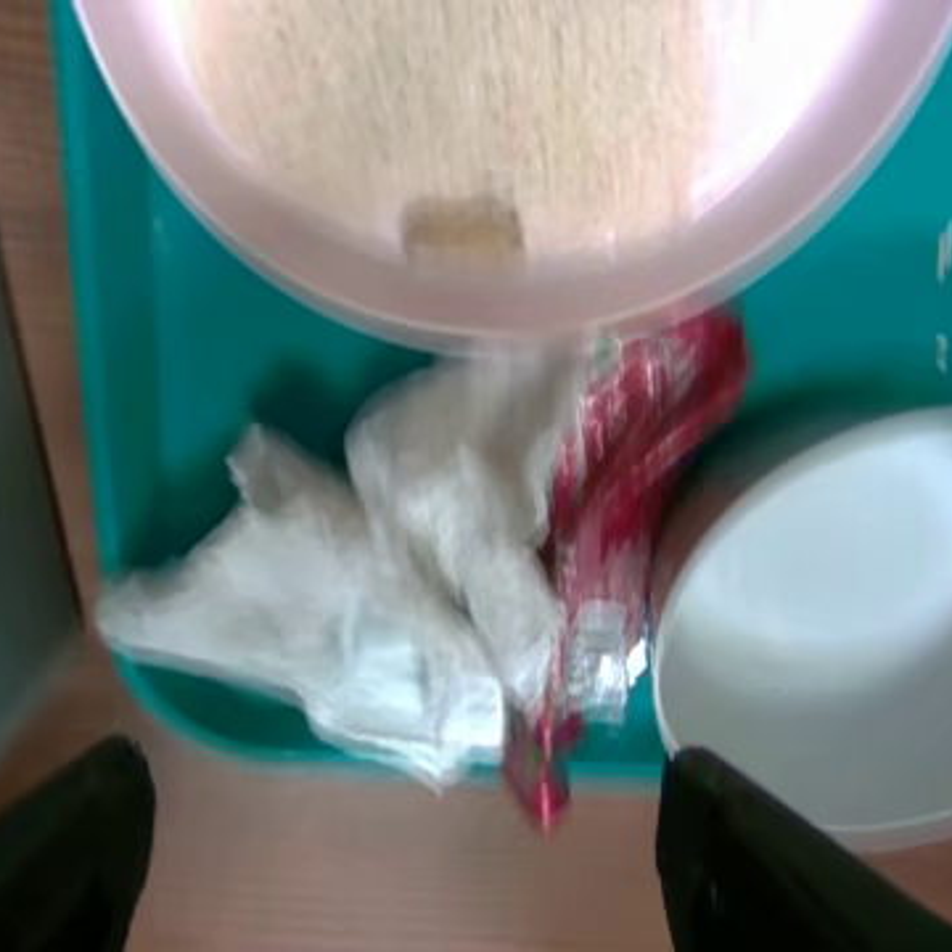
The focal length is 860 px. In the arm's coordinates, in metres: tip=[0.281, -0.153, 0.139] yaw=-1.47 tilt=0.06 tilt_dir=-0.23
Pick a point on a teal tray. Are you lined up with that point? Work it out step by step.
Teal tray: pixel (210, 355)
Spot straight below the gripper: (397, 427)
Gap right in the picture ≈ -0.049 m
Gap up in the picture ≈ 0.010 m
Picture right, in the arm's axes = (cos(yaw), sin(yaw)) = (cos(-1.47), sin(-1.47)) = (0.101, -0.995)
Picture up, in the arm's axes = (-sin(yaw), cos(yaw)) = (0.995, 0.101)
Move = gap right * picture right + gap up * picture up = -0.049 * (0.101, -0.995) + 0.010 * (0.995, 0.101) = (0.005, 0.050) m
Target = tip + move = (0.281, -0.153) + (0.005, 0.050) = (0.286, -0.103) m
Length of the move = sqrt(0.005^2 + 0.050^2) = 0.050 m
Lined up (within 0.02 m)? 0.050 >= 0.02, so no
